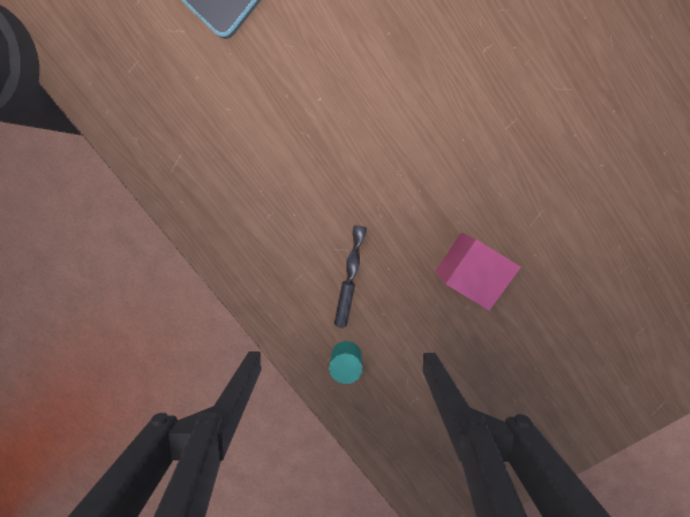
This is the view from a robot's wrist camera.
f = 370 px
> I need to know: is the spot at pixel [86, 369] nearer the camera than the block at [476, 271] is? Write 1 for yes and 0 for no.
0
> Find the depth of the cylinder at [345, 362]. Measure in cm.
30.7
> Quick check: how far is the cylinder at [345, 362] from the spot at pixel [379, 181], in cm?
15.3
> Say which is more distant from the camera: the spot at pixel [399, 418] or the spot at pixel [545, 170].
spot at pixel [399, 418]
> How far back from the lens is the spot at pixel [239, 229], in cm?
31.4
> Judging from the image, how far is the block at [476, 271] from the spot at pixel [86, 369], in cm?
134.1
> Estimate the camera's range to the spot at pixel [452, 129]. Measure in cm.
29.1
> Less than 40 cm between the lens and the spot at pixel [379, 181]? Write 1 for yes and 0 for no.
1
